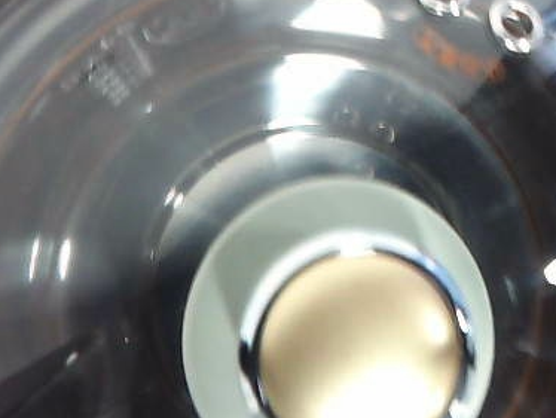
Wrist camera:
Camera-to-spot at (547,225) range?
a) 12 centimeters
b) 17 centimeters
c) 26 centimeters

c)

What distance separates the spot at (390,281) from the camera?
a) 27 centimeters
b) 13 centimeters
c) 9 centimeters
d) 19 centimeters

b)

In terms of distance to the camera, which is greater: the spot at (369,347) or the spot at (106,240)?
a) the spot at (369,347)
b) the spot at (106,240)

b)

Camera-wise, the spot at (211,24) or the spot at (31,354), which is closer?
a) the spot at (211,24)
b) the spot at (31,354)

a)

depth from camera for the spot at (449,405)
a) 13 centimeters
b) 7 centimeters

a)

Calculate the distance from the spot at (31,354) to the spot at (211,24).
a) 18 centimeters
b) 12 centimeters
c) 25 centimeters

b)

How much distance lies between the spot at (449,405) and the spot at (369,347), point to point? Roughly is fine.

2 centimeters.

